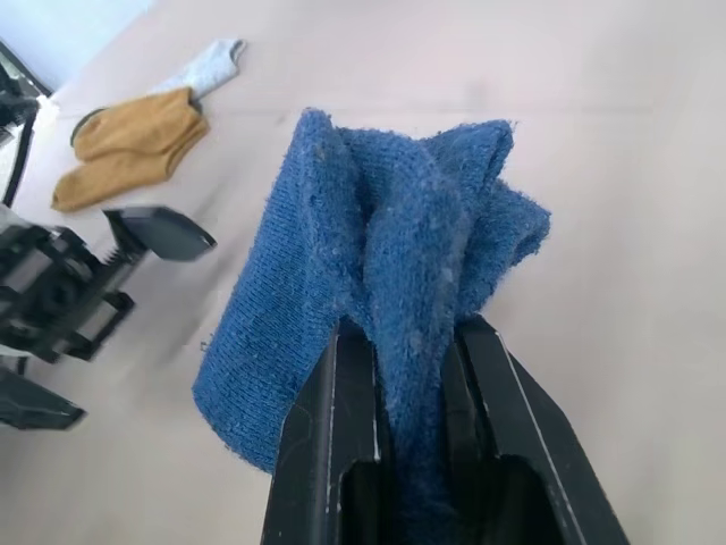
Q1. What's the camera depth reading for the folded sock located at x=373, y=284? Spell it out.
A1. Seven centimetres.

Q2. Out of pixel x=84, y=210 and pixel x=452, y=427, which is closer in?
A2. Pixel x=452, y=427.

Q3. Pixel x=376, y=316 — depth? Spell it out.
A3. Seven centimetres.

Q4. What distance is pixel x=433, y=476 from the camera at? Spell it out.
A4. Six centimetres.

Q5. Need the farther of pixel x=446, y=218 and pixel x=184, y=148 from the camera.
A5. Pixel x=184, y=148.

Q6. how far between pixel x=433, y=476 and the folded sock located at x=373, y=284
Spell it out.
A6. Three centimetres.

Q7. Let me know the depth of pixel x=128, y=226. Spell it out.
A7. Twenty-one centimetres.

